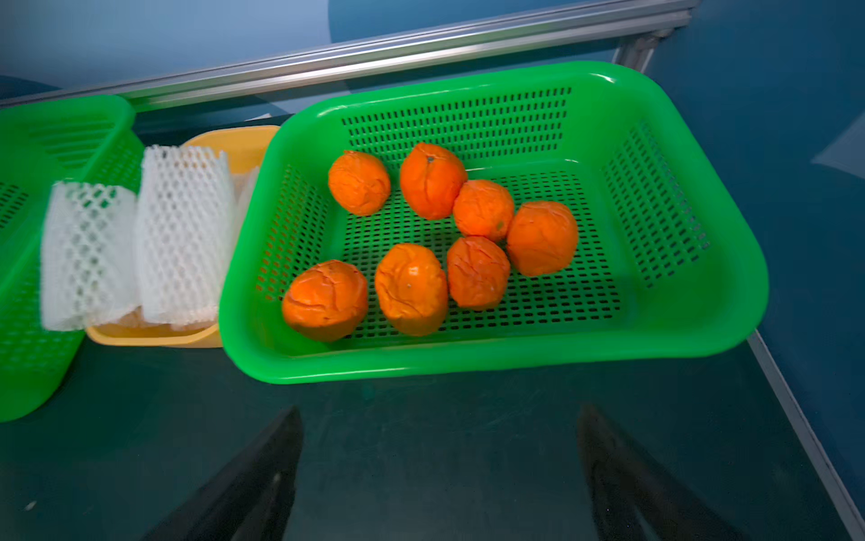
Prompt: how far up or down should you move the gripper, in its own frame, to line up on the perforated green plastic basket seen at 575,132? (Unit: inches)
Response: The gripper should go 2.1 in up.

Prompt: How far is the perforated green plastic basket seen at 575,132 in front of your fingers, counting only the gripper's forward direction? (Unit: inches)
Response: Close to 11.4 in.

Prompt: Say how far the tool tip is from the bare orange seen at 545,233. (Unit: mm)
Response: Distance is 201 mm.

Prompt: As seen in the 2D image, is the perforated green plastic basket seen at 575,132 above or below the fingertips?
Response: In the 2D image, the perforated green plastic basket seen at 575,132 is above the fingertips.

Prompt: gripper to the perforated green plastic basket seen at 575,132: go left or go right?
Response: I'm going with right.

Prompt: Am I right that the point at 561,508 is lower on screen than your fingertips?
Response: Yes.

